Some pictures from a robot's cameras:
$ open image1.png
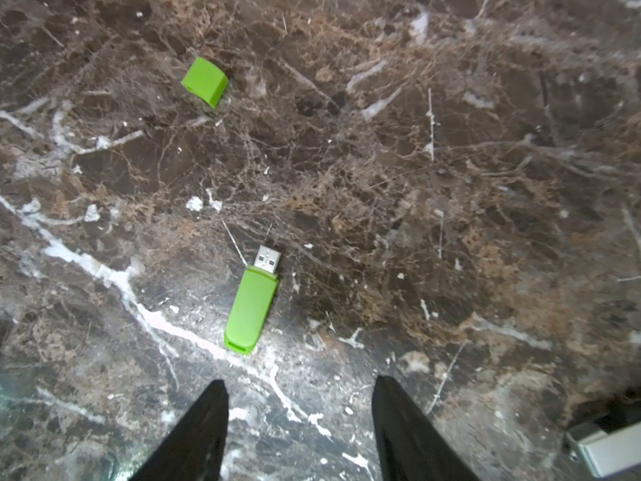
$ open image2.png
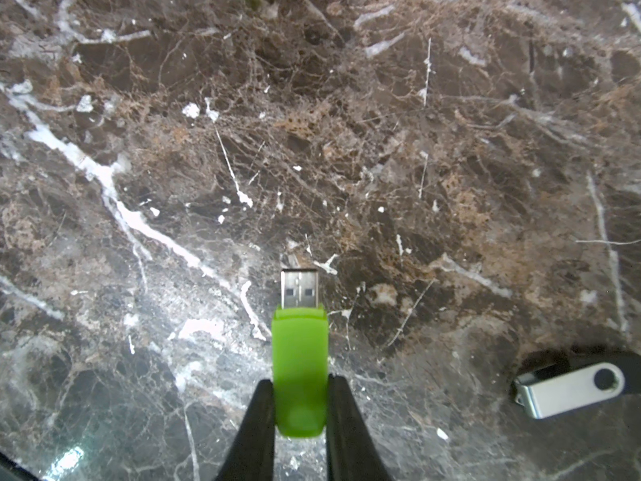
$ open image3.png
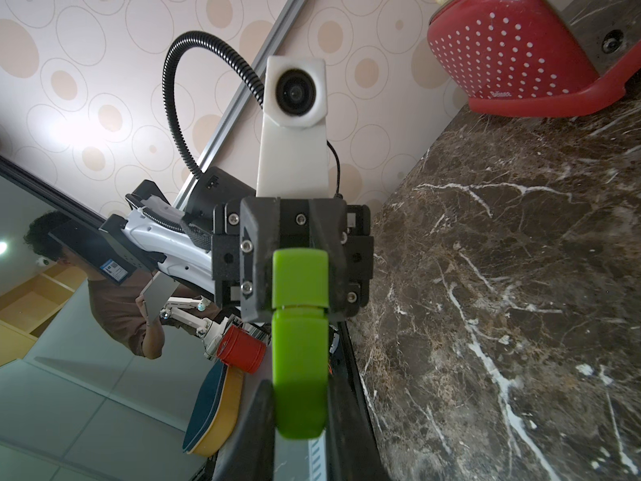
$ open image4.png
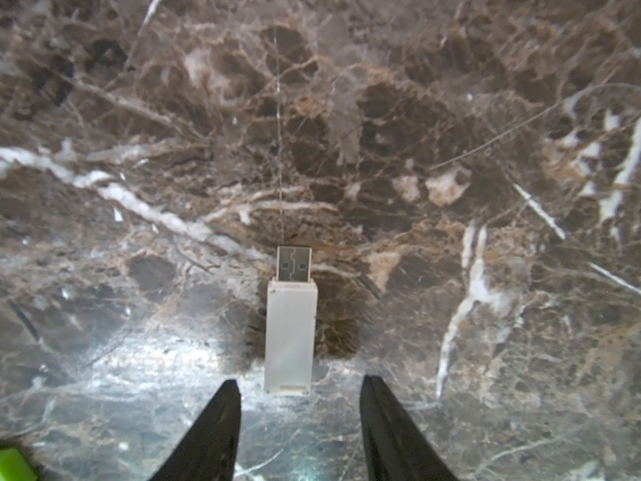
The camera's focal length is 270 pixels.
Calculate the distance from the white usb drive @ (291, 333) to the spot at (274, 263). The spot at (274, 263) lies at a distance from the white usb drive @ (291, 333) of about 0.024 m.
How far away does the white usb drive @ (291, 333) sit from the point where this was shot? The range from the camera to the white usb drive @ (291, 333) is 0.097 m.
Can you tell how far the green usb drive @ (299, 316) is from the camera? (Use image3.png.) Looking through the camera, the green usb drive @ (299, 316) is about 0.085 m away.
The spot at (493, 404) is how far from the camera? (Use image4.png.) The distance from the camera to the spot at (493, 404) is 0.125 m.
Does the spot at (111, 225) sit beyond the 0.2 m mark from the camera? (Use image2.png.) No
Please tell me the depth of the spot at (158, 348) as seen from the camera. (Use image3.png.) The spot at (158, 348) lies at roughly 1.115 m from the camera.
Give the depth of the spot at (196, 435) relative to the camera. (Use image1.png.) The scene depth at the spot at (196, 435) is 0.066 m.
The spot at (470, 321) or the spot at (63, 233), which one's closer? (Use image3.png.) Looking at the spot at (63, 233) and the spot at (470, 321), the camera sits closer to the spot at (470, 321).
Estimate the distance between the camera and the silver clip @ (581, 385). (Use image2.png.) The range from the camera to the silver clip @ (581, 385) is 0.145 m.
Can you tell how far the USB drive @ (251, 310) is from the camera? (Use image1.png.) The distance between the lens and the USB drive @ (251, 310) is 0.140 m.
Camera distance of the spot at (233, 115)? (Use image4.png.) The camera sees the spot at (233, 115) at a depth of 0.087 m.
